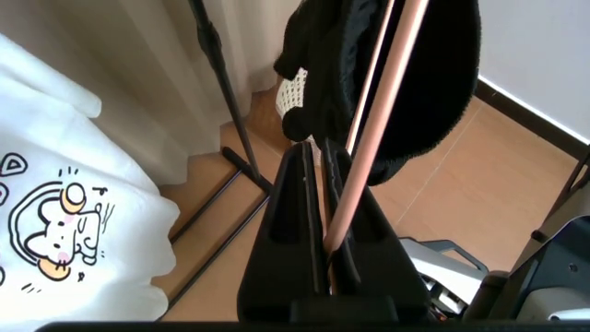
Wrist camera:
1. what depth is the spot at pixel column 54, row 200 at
0.459 metres
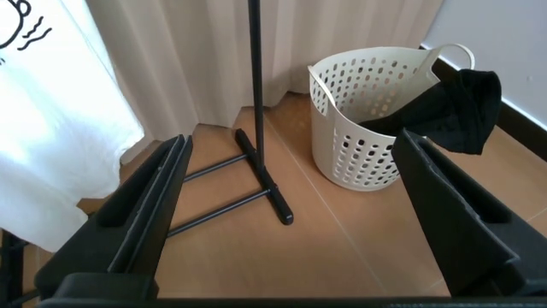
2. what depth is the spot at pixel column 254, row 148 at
1.015 metres
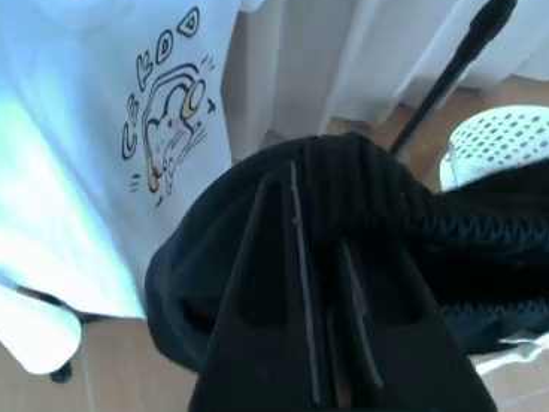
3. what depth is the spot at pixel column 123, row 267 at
0.481 metres
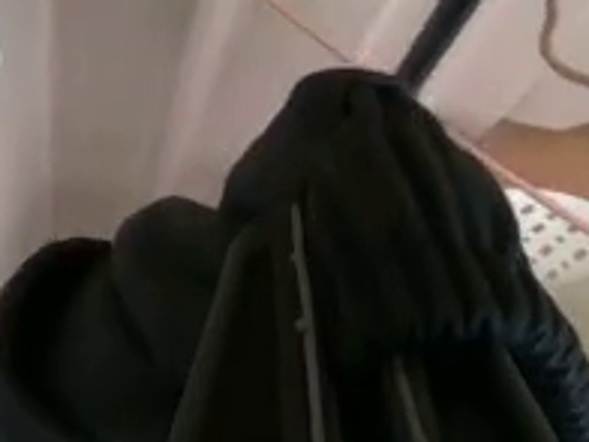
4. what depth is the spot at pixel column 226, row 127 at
1.216 metres
